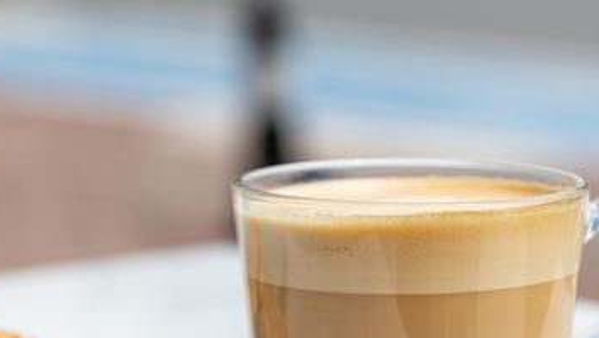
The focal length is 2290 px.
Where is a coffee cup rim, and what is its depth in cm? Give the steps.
Position in the image: (408, 169)
Edges: (235, 182), (587, 185)
Span in the image = √((587 - 235)² + (185 - 182)²) = 352 px
Physical span ≈ 9.6 cm
Distance from the camera = focal length × physical span / span in the image = 2290 × 9.6 / 352 = 62.5 cm
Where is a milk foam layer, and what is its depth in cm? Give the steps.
Position in the image: (414, 235)
Edges: (245, 238), (581, 231)
Span in the image = √((581 - 245)² + (238 - 231)²) = 336 px
Physical span ≈ 8.3 cm
Distance from the camera = focal length × physical span / span in the image = 2290 × 8.3 / 336 = 56.6 cm
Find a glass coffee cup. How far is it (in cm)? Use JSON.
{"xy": [425, 306], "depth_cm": 56.4}
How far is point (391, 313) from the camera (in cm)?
56.5
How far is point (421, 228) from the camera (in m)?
0.56
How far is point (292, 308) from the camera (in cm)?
57.7
